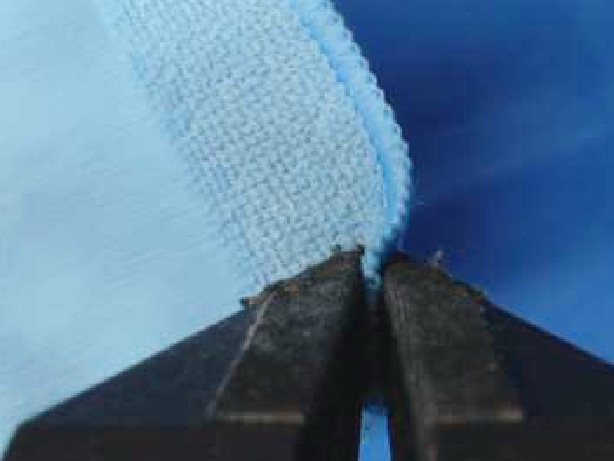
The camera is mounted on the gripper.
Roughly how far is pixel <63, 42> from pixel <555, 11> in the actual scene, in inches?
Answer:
It comes to 4.0 in.
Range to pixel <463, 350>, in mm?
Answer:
The camera is 103 mm from pixel <463, 350>.
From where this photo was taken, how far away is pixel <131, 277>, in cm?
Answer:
Approximately 21.5 cm.
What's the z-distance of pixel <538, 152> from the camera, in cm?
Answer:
Depth: 23.4 cm.
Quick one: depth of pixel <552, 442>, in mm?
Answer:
Approximately 81 mm.
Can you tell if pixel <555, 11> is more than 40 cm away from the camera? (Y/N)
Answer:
N
